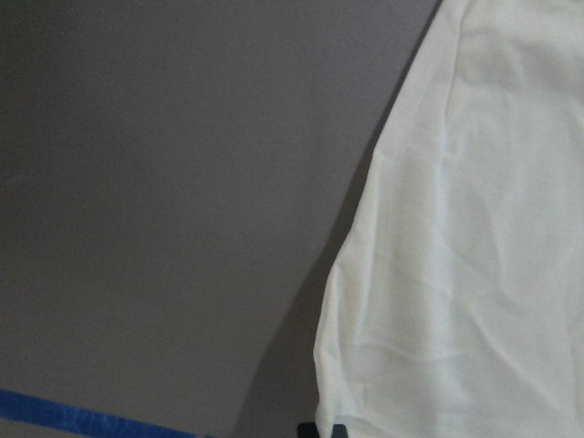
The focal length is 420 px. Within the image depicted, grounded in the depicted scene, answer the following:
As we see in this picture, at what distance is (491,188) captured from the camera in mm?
177

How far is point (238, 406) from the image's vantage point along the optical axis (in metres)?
0.168

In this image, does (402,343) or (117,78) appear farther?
(402,343)

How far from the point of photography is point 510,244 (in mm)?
181

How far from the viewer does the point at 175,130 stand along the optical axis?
0.152 m

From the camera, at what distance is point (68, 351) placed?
6.04 inches

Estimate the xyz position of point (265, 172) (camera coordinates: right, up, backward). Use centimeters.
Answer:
(-1.0, 1.8, -16.0)

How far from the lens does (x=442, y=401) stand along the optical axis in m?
0.181

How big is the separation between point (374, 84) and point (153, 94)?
8.2 centimetres

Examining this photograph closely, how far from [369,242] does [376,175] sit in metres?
0.027

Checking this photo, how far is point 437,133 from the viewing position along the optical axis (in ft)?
0.557

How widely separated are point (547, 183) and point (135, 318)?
0.177 metres

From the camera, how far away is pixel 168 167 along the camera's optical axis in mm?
153

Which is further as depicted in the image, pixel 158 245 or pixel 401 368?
pixel 401 368

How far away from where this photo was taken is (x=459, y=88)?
0.169 meters

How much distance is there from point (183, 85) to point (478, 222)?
129mm

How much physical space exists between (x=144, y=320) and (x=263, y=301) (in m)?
0.044

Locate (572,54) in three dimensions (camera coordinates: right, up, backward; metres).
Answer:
(0.116, 0.069, -0.175)

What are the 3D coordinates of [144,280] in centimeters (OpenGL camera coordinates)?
(-5.4, -2.2, -15.6)

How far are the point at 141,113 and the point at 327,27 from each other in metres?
0.075
